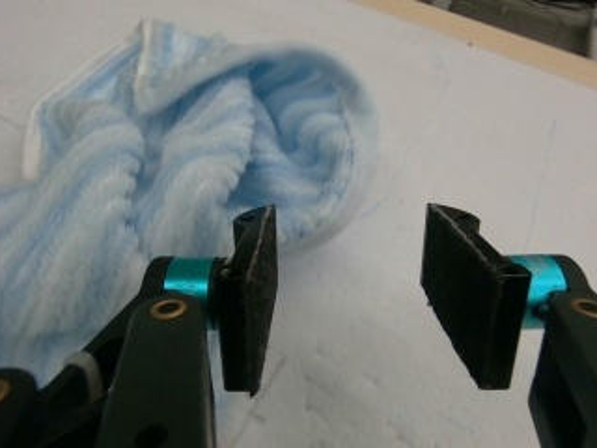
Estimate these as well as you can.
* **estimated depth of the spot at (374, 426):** 146 mm
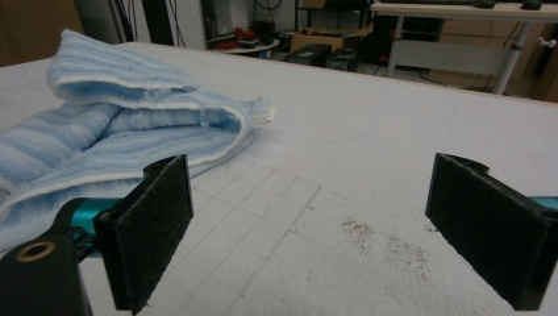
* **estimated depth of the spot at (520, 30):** 1424 mm
